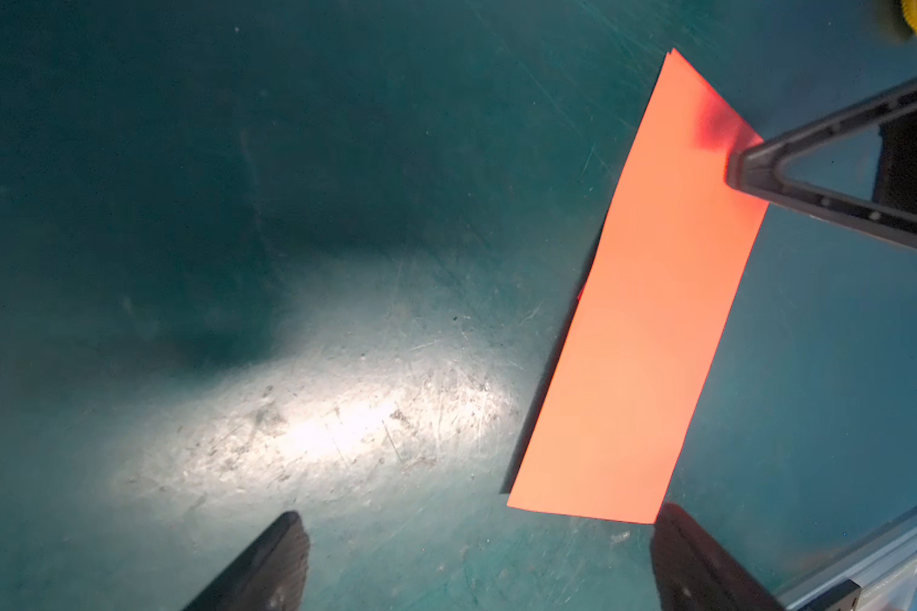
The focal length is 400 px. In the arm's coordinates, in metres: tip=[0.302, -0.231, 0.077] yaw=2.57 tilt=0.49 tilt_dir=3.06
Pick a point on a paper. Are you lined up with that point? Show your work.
Paper: pixel (682, 225)
Spot straight below the gripper: (398, 383)
Offset right in the image ≈ 0.141 m
Offset up in the image ≈ 0.048 m
Image right, in the arm's axes = (cos(yaw), sin(yaw)) = (cos(2.57), sin(2.57)) = (-0.841, 0.541)
Image up, in the arm's axes = (-sin(yaw), cos(yaw)) = (-0.541, -0.841)
Move = offset right × image right + offset up × image up = 0.141 × (-0.841, 0.541) + 0.048 × (-0.541, -0.841) = (-0.145, 0.036) m
Goal = tip + move = (0.302, -0.231) + (-0.145, 0.036) = (0.157, -0.195) m
Length of the move = √((-0.145)² + 0.036²) = 0.149 m
Lined up (within 0.02 m)? 0.149 ≥ 0.02, so no
